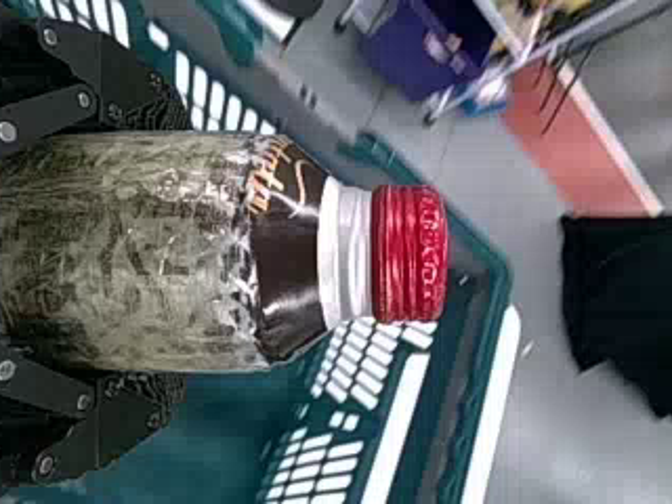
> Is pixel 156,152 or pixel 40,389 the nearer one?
Out of pixel 156,152 and pixel 40,389, closest to the camera is pixel 40,389.
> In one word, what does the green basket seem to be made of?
Plastic
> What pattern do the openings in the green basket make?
A grid of small slots
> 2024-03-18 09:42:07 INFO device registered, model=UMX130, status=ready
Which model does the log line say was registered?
The log line gives the model as UMX130.
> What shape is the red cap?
Short round cylinder
